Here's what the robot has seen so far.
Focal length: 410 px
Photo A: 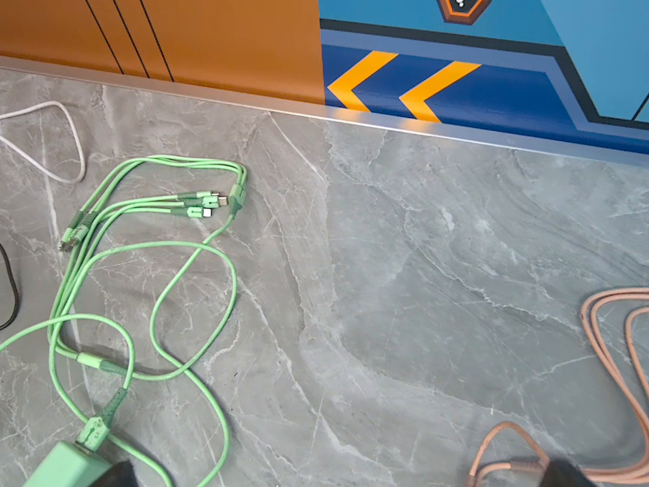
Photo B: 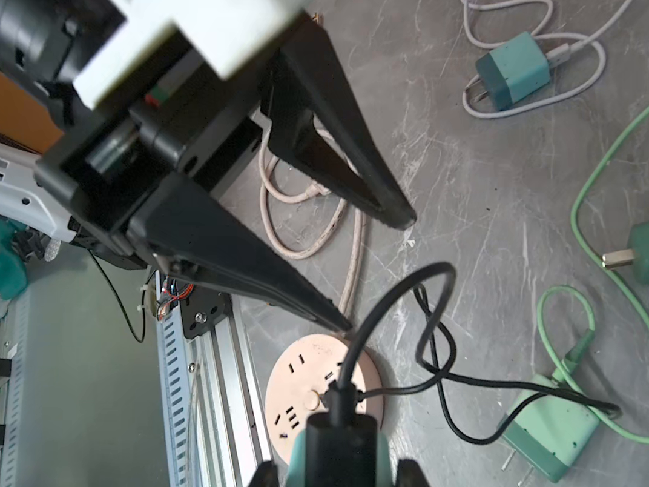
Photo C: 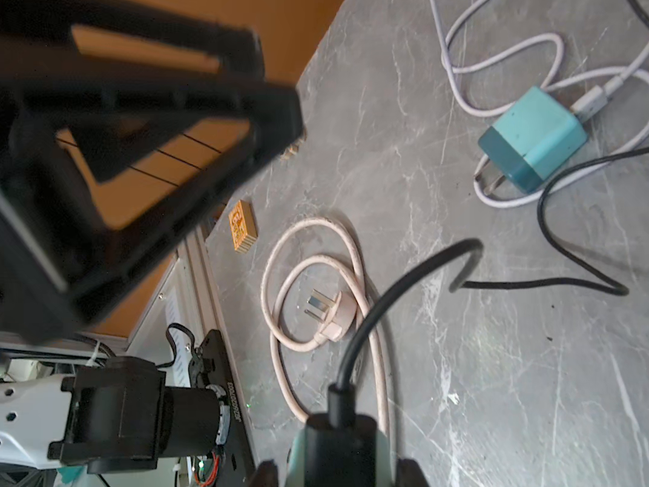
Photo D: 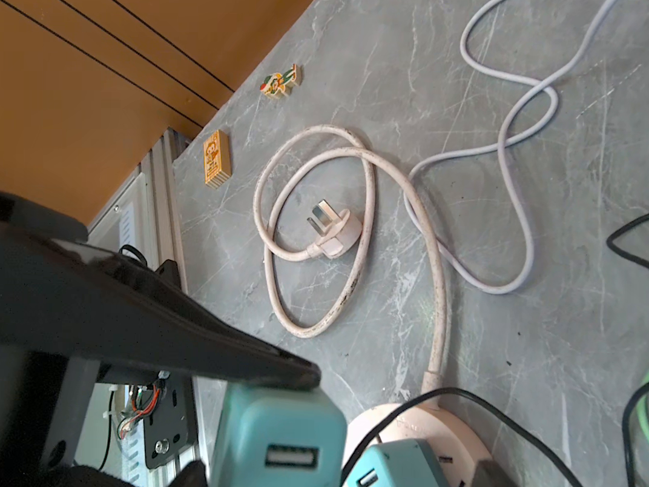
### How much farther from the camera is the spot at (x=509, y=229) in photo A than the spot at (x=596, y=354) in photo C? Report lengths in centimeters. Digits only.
15.9

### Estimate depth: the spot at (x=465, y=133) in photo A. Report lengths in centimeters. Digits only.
43.1

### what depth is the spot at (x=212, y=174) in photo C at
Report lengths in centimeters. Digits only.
11.3

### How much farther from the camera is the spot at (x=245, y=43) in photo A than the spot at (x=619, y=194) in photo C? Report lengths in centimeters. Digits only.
25.0

